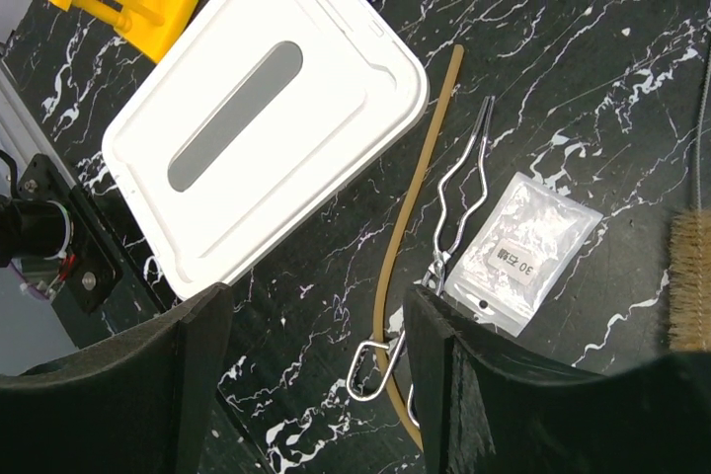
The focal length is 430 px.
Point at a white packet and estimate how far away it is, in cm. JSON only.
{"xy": [538, 226], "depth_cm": 28.0}
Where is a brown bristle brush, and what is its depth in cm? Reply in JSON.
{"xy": [701, 241], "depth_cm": 23.4}
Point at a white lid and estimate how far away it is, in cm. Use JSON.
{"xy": [282, 93], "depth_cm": 34.9}
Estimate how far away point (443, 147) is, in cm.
30.9
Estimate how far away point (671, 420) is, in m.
0.036
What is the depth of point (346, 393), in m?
0.340
